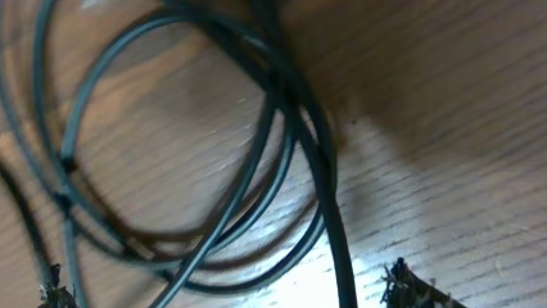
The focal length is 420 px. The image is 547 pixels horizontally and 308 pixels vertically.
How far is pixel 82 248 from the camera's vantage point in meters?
0.17

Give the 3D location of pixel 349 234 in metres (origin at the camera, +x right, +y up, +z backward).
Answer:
(0.025, -0.027, -0.145)

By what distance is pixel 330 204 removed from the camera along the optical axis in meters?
0.14

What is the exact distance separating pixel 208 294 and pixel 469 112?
0.11m

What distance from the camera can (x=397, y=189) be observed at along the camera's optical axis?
0.456 feet

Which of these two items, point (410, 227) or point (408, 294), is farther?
point (410, 227)

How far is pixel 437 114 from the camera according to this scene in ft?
0.43

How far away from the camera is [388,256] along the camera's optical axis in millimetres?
144

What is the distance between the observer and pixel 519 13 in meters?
0.12

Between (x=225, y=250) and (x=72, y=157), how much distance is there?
71 millimetres

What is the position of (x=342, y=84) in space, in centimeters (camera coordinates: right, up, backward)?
(2.1, 2.2, -13.4)

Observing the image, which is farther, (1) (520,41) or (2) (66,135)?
(2) (66,135)

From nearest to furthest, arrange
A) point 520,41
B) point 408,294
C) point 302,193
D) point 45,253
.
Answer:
1. point 408,294
2. point 520,41
3. point 302,193
4. point 45,253

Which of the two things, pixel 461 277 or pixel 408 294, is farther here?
pixel 461 277

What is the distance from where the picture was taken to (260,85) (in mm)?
137

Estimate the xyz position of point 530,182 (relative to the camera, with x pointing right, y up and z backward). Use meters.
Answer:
(0.075, -0.009, -0.132)

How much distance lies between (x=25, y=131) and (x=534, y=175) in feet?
0.59

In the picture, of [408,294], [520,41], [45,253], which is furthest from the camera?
[45,253]

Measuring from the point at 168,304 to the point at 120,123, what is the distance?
0.249 ft

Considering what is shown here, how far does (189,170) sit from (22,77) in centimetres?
7.6

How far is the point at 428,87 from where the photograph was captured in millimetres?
131

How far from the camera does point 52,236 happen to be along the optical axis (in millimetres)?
167

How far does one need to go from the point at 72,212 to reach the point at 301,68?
10.8 cm
